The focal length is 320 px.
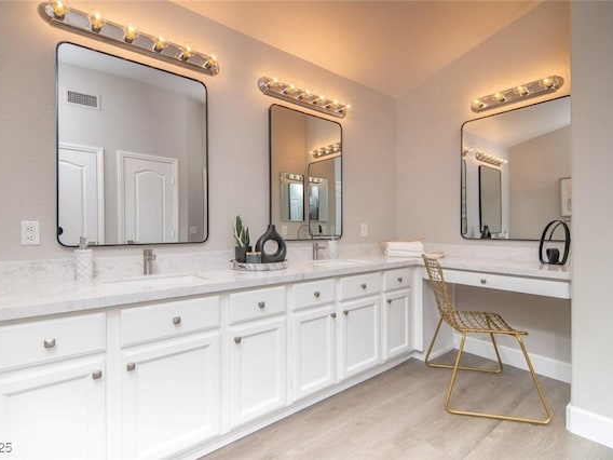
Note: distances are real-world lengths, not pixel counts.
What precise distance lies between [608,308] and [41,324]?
259 cm

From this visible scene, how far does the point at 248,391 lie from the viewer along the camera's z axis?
5.55ft

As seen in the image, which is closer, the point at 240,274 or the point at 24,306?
the point at 24,306

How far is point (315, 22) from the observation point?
7.54 ft

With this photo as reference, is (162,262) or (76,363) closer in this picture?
(76,363)

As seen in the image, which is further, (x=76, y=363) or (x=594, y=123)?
(x=594, y=123)

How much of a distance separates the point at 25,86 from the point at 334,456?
2.34m

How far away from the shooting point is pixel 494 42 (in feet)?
9.03

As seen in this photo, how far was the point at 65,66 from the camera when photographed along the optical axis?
1.62m

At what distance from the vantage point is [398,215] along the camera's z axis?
3.43 metres

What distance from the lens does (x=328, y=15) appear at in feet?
7.43

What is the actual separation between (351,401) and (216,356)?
1045mm

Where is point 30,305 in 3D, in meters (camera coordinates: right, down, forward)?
(-0.96, 0.26, 1.09)

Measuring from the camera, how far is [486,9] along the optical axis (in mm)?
2458

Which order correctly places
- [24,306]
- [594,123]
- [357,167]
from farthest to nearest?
1. [357,167]
2. [594,123]
3. [24,306]

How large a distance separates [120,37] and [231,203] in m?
1.12

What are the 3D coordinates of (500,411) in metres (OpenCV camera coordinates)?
(1.18, 1.11, 2.02)

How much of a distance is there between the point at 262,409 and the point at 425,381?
4.25 feet

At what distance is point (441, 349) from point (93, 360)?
2697 mm

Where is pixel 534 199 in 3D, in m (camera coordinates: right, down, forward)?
(1.74, -0.23, 2.54)

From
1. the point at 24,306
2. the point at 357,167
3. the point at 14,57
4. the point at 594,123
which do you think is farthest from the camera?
the point at 357,167

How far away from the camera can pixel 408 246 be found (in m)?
2.78

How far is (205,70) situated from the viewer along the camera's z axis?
207 centimetres
